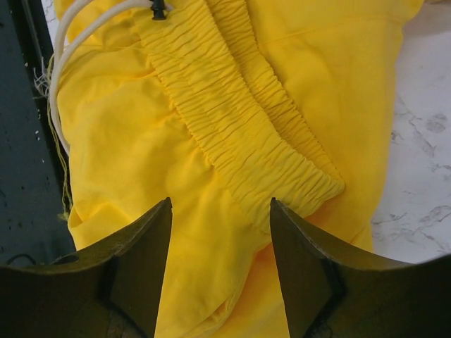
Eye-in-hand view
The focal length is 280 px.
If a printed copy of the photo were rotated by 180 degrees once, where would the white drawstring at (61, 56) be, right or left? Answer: Right.
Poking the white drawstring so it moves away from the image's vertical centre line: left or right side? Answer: Right.
